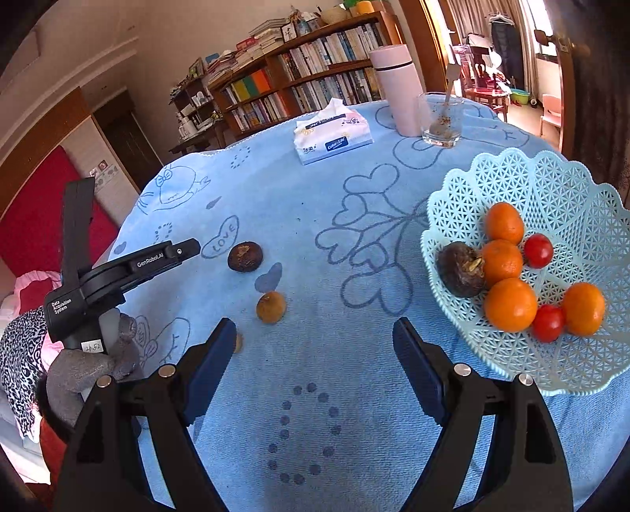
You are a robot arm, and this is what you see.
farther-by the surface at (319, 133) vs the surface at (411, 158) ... 6 centimeters.
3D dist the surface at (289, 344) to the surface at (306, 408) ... 6 centimeters.
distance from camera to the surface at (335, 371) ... 16 centimeters.
